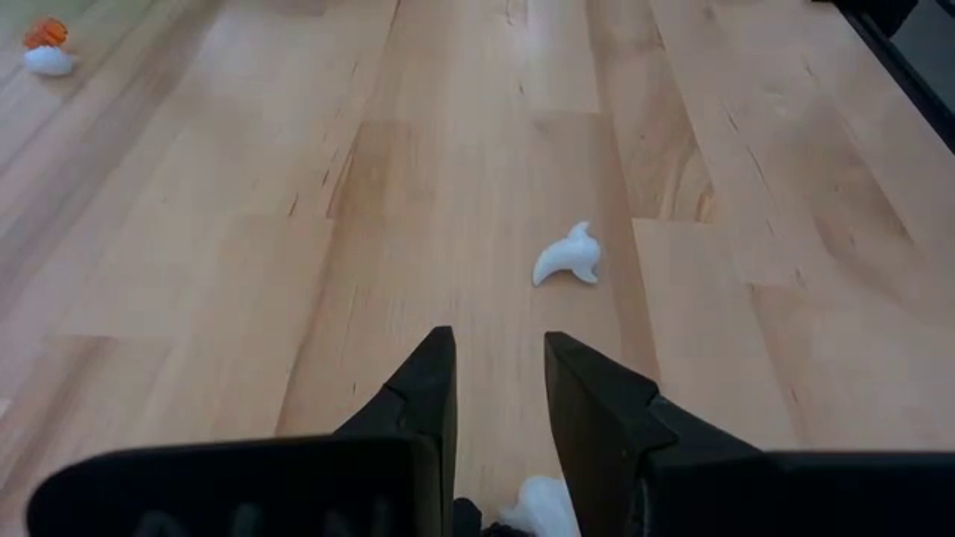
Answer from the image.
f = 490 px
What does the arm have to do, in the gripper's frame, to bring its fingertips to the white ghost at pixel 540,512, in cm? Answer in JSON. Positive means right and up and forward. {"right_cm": 0.8, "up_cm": -6.3, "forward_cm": 1.7}
